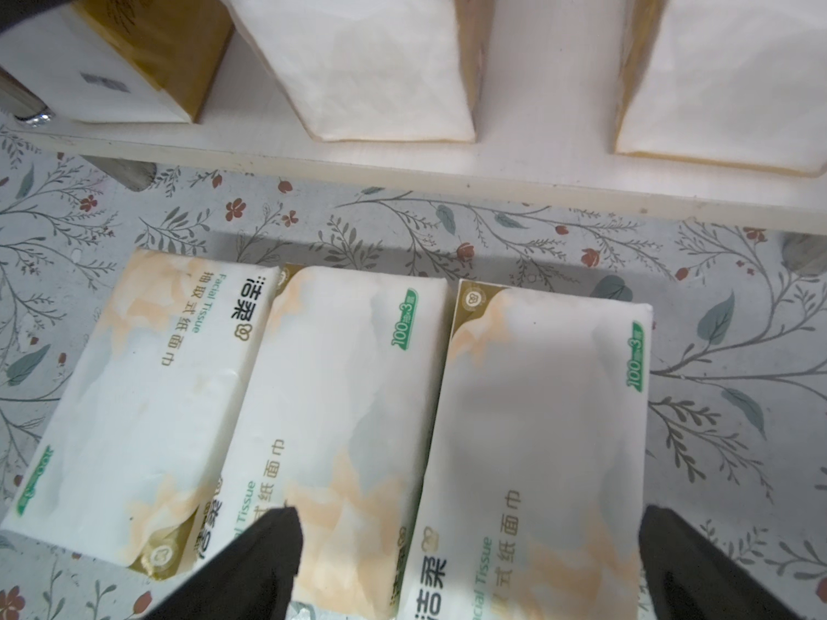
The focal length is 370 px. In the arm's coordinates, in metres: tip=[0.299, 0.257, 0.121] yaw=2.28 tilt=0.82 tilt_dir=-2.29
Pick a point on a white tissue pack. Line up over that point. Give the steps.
White tissue pack: at (523, 567)
Going straight down, the gripper lands at: (489, 511)
Gap right in the image ≈ 0.012 m
Gap up in the image ≈ -0.017 m
Image right, in the arm's axes = (cos(yaw), sin(yaw)) = (cos(2.28), sin(2.28)) = (-0.651, 0.759)
Image up, in the arm's axes = (-sin(yaw), cos(yaw)) = (-0.759, -0.651)
Move = gap right × image right + gap up × image up = 0.012 × (-0.651, 0.759) + (-0.017) × (-0.759, -0.651) = (0.005, 0.020) m
Target = tip + move = (0.299, 0.257) + (0.005, 0.020) = (0.304, 0.277) m
Distance to move = √(0.005² + 0.020²) = 0.021 m
Already lined up (within 0.02 m)? 0.021 ≥ 0.02, so no
